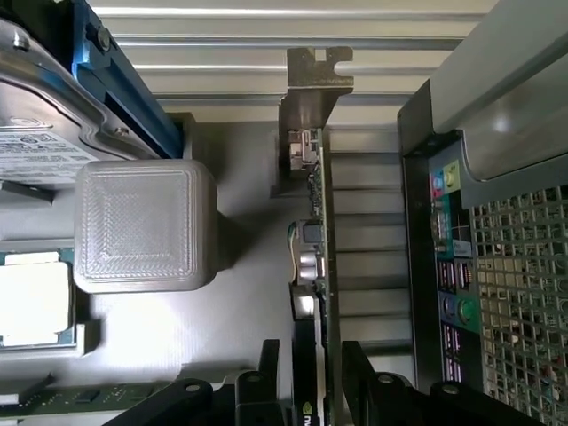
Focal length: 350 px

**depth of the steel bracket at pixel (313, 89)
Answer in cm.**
10.0 centimeters

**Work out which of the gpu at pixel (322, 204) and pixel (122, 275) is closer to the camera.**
pixel (122, 275)

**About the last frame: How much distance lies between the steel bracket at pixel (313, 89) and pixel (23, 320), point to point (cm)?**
19.8 centimeters

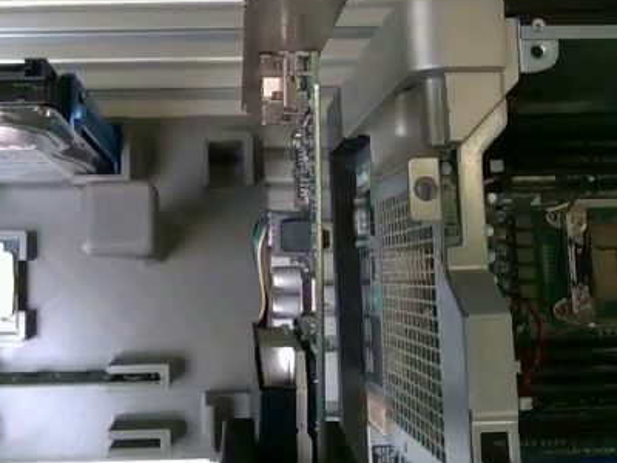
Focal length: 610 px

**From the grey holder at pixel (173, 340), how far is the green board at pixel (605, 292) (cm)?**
26.1 centimeters

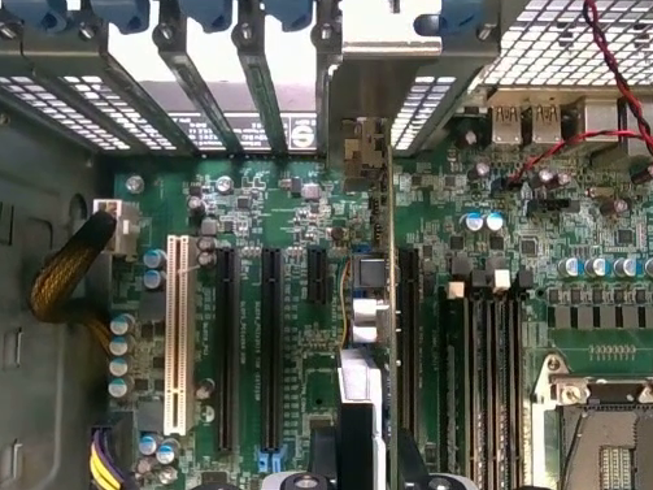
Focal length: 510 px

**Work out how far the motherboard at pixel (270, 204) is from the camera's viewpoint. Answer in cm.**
23.9 centimeters

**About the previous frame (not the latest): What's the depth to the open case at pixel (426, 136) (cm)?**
23.7 centimeters

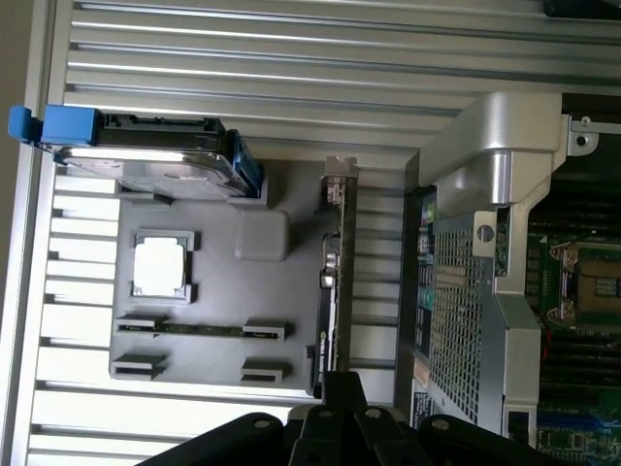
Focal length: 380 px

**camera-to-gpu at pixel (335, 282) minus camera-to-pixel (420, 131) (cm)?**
-8.7 centimeters

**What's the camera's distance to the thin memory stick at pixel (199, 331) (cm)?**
32.9 centimeters

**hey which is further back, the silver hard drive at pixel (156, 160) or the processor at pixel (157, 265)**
the processor

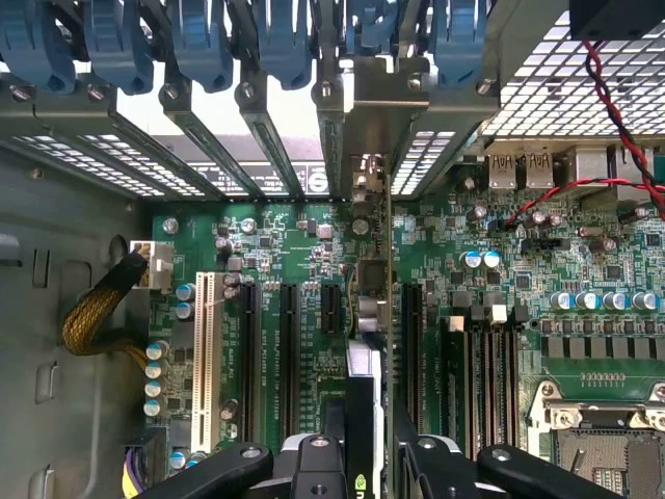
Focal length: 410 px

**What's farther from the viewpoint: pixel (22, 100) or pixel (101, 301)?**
pixel (101, 301)

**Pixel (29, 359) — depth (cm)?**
14.3 centimeters

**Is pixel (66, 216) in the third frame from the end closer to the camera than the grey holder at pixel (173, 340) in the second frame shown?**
yes

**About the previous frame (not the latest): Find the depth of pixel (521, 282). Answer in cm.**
19.8 centimeters

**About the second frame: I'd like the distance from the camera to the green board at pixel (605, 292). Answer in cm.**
38.7 centimeters

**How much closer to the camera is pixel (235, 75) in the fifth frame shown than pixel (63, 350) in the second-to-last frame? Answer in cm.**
24.9 centimeters

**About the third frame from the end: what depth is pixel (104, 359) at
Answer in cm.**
23.9 centimeters

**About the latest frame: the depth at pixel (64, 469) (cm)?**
16.1 centimeters

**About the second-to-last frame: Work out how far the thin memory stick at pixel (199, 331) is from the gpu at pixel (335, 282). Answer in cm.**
13.7 centimeters

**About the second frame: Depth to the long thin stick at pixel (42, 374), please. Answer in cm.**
34.3 centimeters

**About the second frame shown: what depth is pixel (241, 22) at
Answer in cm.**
39.0 centimeters

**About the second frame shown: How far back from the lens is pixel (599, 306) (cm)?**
38.6 centimeters

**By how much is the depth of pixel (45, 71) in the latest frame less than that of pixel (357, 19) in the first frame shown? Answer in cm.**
13.8 centimeters

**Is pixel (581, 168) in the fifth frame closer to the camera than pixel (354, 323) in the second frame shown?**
yes

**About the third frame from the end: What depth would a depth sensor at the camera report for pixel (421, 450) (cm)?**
22.9 centimeters

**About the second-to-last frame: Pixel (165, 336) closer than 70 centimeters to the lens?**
yes

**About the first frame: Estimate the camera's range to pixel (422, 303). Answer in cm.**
20.3 centimeters

